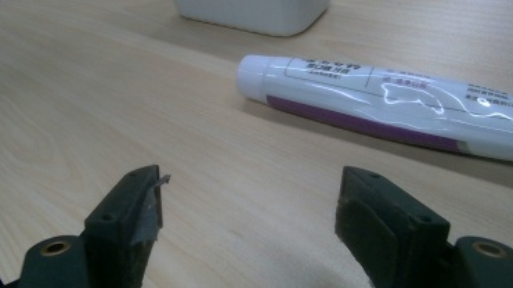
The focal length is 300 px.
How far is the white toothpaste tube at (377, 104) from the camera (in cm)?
15.5
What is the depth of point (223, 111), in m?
0.207
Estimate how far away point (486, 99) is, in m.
0.133
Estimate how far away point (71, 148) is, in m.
0.219
